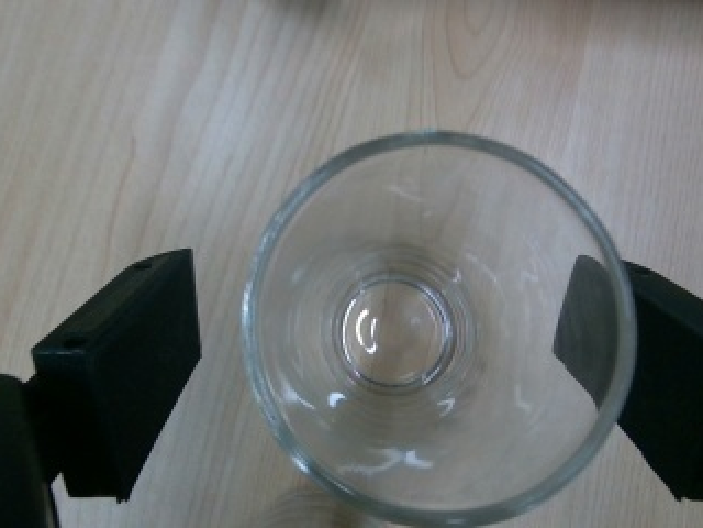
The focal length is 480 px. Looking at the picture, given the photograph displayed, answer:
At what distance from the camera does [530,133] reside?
19.7 cm

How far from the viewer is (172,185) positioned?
7.73 inches

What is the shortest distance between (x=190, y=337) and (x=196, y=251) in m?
0.092

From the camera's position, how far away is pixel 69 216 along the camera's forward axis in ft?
0.640

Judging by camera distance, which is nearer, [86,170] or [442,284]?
[442,284]

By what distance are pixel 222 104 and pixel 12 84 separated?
9.7 centimetres

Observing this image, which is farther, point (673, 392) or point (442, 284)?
point (442, 284)

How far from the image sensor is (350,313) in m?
0.182

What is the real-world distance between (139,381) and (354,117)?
0.150 meters

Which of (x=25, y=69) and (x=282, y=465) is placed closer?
(x=282, y=465)

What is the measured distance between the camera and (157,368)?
8.6cm

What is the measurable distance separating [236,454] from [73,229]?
0.371ft

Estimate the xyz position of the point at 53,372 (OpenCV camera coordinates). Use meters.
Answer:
(-0.042, 0.015, 0.066)

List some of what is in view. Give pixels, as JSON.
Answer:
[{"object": "glass", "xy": [438, 331]}]

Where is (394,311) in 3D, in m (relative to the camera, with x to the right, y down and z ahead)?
(0.016, 0.018, 0.183)

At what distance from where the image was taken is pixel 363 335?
18.2 centimetres

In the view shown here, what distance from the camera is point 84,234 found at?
19.4 centimetres

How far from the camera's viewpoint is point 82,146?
7.89 inches
